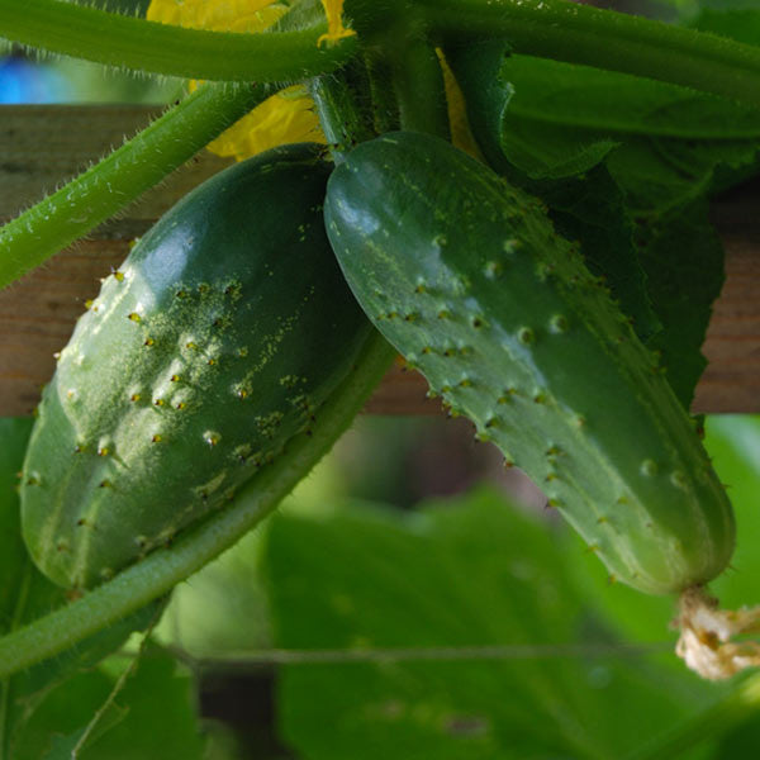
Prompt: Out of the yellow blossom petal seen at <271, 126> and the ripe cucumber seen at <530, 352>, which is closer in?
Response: the ripe cucumber

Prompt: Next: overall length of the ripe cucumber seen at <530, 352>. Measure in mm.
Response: 95 mm

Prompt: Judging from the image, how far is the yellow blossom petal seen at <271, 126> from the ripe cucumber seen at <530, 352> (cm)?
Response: 8.1 cm

